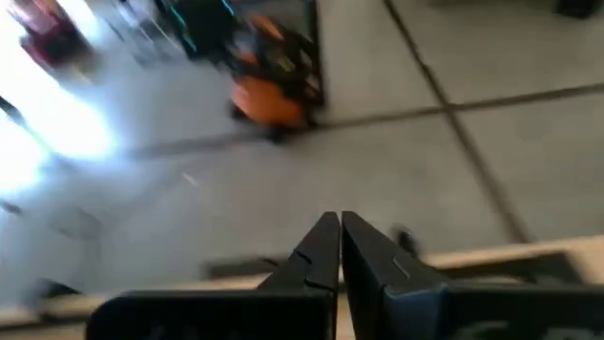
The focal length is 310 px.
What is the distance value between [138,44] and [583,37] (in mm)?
3895

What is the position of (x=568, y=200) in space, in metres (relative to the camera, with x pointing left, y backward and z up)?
(-1.279, -1.449, -0.144)

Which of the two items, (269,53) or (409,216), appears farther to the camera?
(269,53)

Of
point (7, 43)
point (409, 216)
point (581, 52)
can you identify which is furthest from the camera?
point (7, 43)

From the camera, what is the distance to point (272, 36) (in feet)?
5.356

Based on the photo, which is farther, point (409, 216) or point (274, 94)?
point (274, 94)

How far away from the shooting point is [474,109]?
1932 mm

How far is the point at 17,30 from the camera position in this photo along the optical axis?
2.884m

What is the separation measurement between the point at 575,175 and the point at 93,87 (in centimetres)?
354.7

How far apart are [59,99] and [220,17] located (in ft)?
5.221

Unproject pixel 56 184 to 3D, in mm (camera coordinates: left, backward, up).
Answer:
(1581, -2027, -95)

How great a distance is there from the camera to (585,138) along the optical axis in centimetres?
167.4

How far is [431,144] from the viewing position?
1.786m

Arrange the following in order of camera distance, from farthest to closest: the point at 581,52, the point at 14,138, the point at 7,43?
1. the point at 7,43
2. the point at 14,138
3. the point at 581,52

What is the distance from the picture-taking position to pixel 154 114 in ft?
7.774

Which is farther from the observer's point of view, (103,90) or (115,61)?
(115,61)

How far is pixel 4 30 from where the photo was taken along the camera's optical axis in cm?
289.7

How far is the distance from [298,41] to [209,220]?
1.082m

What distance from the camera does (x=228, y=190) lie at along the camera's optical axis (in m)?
1.773

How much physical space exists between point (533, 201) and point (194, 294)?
1834 millimetres

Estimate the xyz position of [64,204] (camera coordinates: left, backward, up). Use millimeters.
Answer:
(1434, -1895, -210)

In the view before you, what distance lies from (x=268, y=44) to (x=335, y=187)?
2.728 ft

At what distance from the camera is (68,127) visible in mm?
2434
